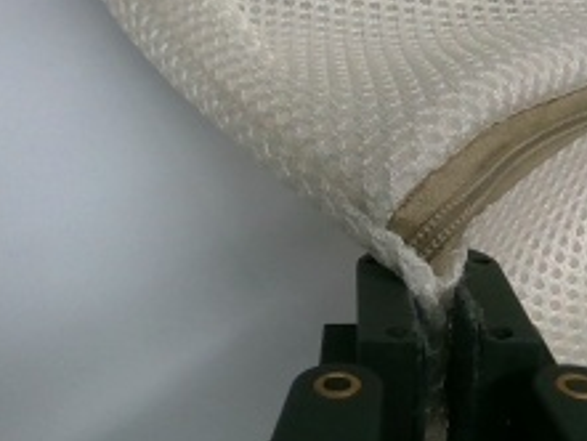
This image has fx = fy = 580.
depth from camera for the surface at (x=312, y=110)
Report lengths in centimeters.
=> ~11.2 centimeters.
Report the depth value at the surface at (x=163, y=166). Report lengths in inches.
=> ~6.7 inches.
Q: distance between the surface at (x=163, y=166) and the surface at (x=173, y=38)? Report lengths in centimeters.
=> ~4.2 centimeters.
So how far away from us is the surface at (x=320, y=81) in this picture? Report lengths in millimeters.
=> ~125 millimeters.
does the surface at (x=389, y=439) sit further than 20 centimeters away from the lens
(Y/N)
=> N.
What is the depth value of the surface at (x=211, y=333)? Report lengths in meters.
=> ~0.144 meters.
